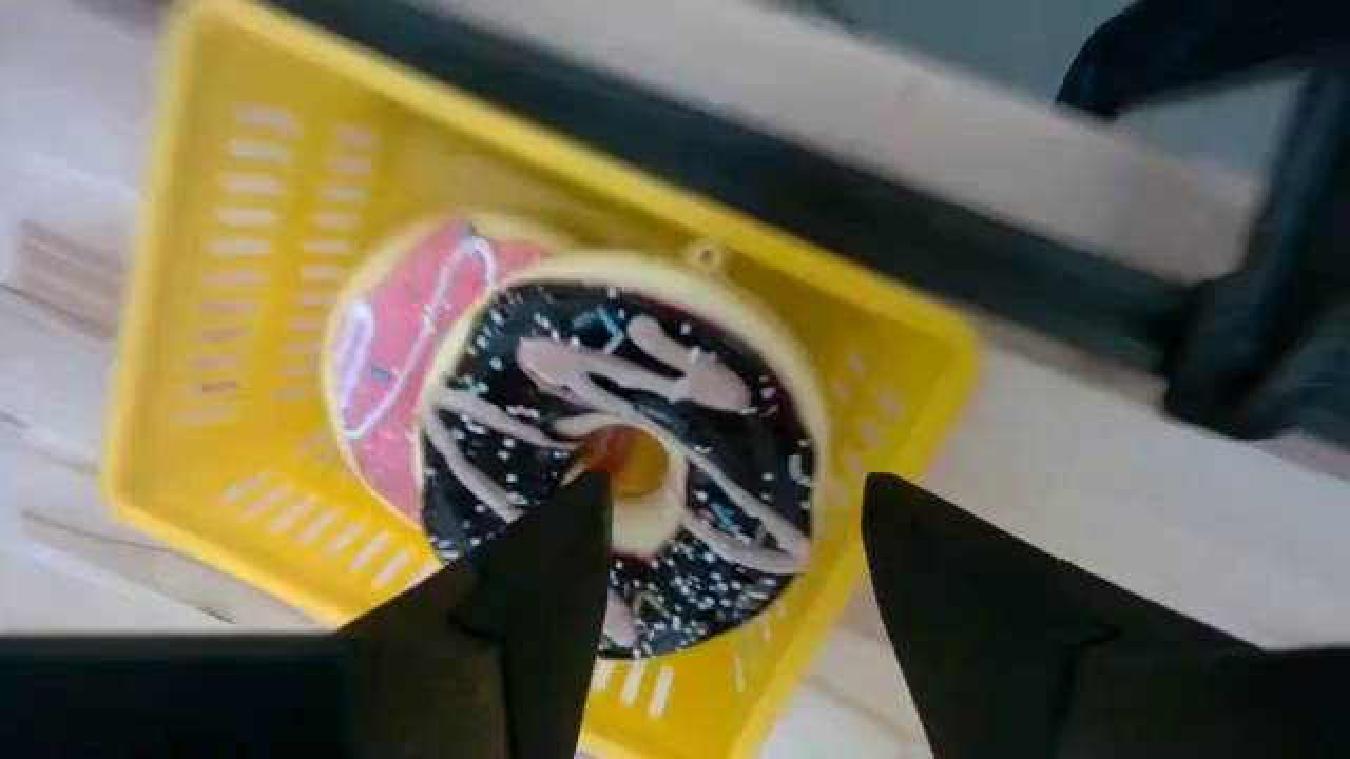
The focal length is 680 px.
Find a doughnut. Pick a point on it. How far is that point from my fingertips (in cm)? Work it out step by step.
Where the fingertips would meet: at (742, 501), depth ≈ 10.9 cm
Doughnut: at (612, 355), depth ≈ 11.3 cm
Ahead = object depth - fingertip depth = 11.3 - 10.9 = 0.4 cm
Right of the fingertips ≈ -2.1 cm
Down from the fingertips ≈ -2.3 cm
Straight-line distance = √(ahead² + right² + down²) = √(0.4² + (-2.1)² + (-2.3)²) = 3.1 cm
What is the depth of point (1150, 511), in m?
0.172
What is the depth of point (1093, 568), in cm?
17.9
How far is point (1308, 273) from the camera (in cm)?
12.3
